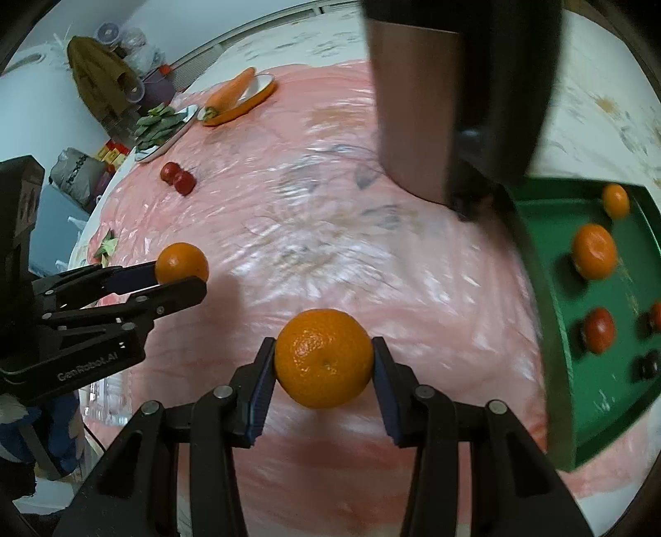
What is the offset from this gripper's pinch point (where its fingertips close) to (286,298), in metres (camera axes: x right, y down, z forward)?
(-0.029, -0.020, 0.059)

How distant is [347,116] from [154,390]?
369 millimetres

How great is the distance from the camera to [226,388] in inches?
3.10

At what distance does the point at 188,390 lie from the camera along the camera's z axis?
0.168m

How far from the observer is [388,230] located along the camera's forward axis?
7.67 inches

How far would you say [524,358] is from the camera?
11.9 cm

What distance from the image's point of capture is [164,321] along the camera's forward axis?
212mm

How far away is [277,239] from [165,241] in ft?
0.546

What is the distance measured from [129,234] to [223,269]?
0.790ft

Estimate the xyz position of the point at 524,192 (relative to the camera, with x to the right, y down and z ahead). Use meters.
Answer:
(0.176, -0.074, 0.162)

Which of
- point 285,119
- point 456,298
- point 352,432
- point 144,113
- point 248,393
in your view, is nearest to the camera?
point 248,393

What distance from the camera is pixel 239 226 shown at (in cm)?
23.4

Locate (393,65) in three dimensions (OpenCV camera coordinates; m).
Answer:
(0.047, -0.140, 0.121)

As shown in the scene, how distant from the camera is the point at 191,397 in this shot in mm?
164

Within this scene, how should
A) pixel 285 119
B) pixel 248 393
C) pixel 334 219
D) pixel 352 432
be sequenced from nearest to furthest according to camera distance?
pixel 248 393
pixel 352 432
pixel 334 219
pixel 285 119

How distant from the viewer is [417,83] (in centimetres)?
12.0

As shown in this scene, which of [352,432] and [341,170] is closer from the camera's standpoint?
[352,432]

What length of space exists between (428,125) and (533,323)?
0.156 m

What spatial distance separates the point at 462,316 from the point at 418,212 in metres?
0.096

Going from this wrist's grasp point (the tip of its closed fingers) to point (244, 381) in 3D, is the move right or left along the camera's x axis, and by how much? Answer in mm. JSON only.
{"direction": "left", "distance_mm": 30}

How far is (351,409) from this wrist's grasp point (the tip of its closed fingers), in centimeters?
4.6

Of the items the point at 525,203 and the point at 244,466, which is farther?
the point at 525,203

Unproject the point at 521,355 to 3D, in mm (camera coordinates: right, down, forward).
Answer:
(127, 51, 121)

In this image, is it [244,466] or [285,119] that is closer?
[244,466]

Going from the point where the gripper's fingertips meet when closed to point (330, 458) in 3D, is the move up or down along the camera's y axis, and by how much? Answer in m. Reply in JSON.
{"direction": "down", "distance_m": 0.073}

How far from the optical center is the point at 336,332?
0.099 metres
